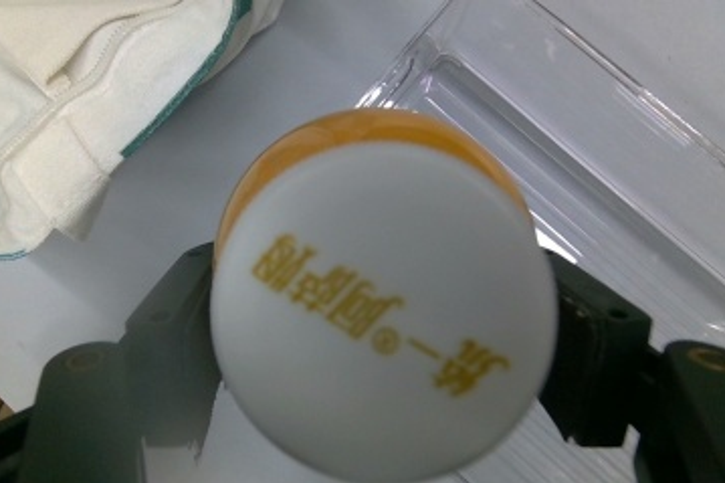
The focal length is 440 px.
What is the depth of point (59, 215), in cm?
14.0
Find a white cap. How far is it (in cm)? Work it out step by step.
Pixel: (386, 304)
Opposite edges: (213, 312), (554, 312)
Span in pixels = 554 - 213 = 341 px
True span ~ 5.2 cm
Distance from the camera = focal length * true span / span in pixels = 440 * 5.2 / 341 = 6.7 cm
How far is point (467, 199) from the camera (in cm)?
6.5
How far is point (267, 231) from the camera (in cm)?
6.6
